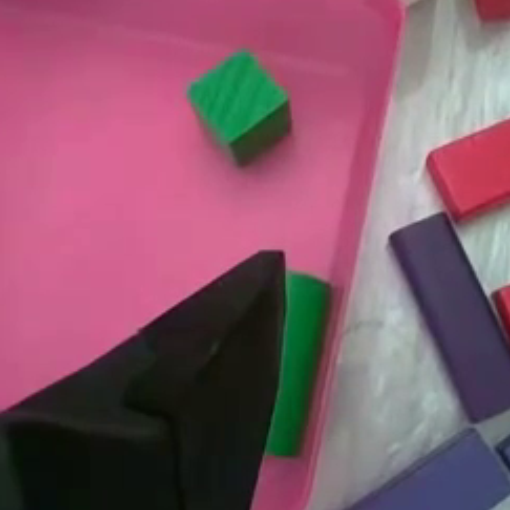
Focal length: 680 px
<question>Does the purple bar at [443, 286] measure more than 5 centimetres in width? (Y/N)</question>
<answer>N</answer>
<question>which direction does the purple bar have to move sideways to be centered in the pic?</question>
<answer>left</answer>
